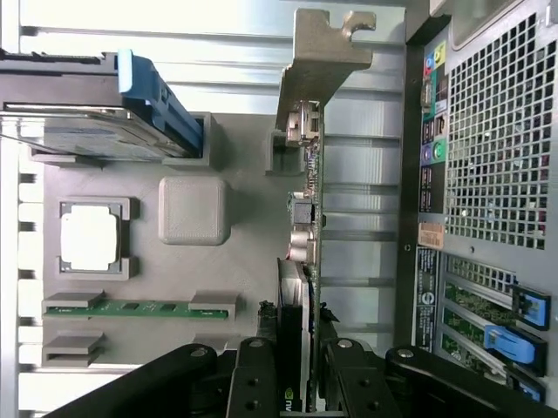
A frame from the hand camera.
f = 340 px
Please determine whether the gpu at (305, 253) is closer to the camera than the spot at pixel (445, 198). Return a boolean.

true

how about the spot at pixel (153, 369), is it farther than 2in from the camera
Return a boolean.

true

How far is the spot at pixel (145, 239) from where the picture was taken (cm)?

about 27.7cm

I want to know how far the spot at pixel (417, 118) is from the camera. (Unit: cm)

about 27.1cm

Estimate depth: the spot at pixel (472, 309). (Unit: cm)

about 22.2cm

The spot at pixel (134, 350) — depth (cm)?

about 28.0cm

